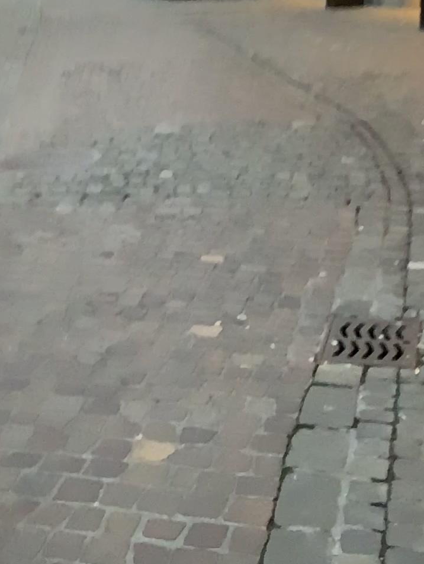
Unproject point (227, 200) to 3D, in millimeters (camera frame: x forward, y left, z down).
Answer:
(4776, -76, -417)

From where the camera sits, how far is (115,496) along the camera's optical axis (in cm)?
235

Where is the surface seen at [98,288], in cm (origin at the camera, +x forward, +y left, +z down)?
(378, 45, 3)

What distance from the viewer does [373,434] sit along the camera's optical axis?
2636mm

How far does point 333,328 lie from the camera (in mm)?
3369

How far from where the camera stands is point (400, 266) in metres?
3.98

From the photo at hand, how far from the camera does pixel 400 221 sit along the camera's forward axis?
4.47 meters

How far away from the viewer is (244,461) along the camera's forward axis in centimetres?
250

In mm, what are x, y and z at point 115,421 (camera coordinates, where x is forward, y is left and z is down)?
(2714, 275, 401)

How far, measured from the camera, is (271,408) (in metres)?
2.79

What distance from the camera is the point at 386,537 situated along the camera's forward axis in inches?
85.7

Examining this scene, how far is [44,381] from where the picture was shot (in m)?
2.97
